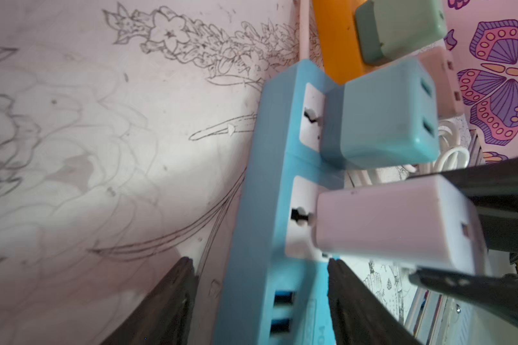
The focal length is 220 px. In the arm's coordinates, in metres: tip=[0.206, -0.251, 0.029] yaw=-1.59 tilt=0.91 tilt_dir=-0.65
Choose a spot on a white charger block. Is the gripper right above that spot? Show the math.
White charger block: at (411, 220)
Going straight down, the gripper lands at: (263, 270)
Offset right in the image ~ 0.023 m
Offset up in the image ~ 0.021 m
Image right, in the arm's axes = (cos(yaw), sin(yaw)) = (cos(-1.59), sin(-1.59)) = (-0.019, -1.000)
Image up, in the arm's axes = (-sin(yaw), cos(yaw)) = (1.000, -0.019)
Move = offset right * image right + offset up * image up = 0.023 * (-0.019, -1.000) + 0.021 * (1.000, -0.019) = (0.021, -0.023) m
New position = tip + move = (0.206, -0.251) + (0.021, -0.023) = (0.227, -0.274) m
Distance to move = sqrt(0.021**2 + (-0.023)**2) = 0.031 m
Lined up (within 0.02 m)? 0.031 >= 0.02, so no
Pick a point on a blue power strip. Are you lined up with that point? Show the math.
Blue power strip: at (273, 305)
Going straight down, the gripper lands at: (263, 270)
Offset right in the image ~ -0.003 m
Offset up in the image ~ -0.009 m
Image right, in the arm's axes = (cos(yaw), sin(yaw)) = (cos(-1.59), sin(-1.59)) = (-0.019, -1.000)
Image up, in the arm's axes = (-sin(yaw), cos(yaw)) = (1.000, -0.019)
Move = offset right * image right + offset up * image up = -0.003 * (-0.019, -1.000) + (-0.009) * (1.000, -0.019) = (-0.009, 0.003) m
New position = tip + move = (0.206, -0.251) + (-0.009, 0.003) = (0.197, -0.248) m
Distance to move = sqrt((-0.009)**2 + 0.003**2) = 0.009 m
Lined up (within 0.02 m)? 0.009 < 0.02, so yes
